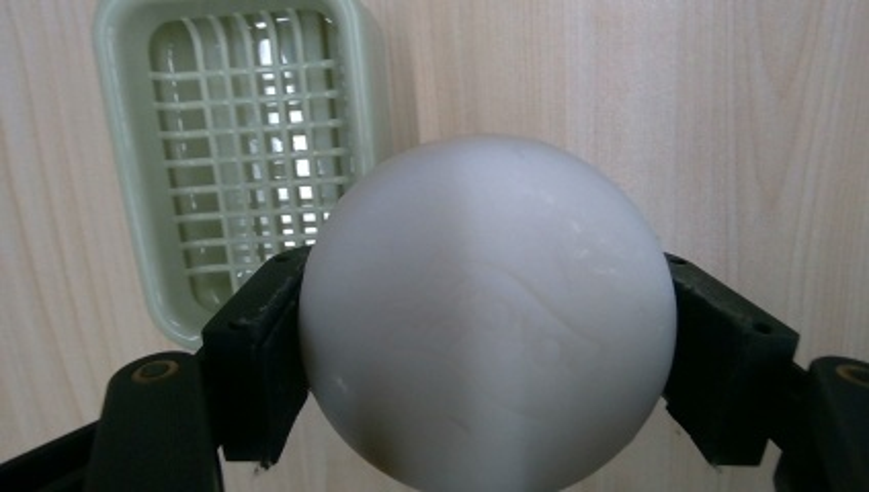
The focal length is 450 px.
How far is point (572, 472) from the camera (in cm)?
7.0
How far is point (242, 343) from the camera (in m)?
0.065
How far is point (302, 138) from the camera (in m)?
0.155
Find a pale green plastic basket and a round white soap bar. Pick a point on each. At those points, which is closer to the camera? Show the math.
Pale green plastic basket: at (244, 85), depth ≈ 15.3 cm
Round white soap bar: at (486, 316), depth ≈ 6.6 cm
Comparison: 6.6 < 15.3
Closer: round white soap bar
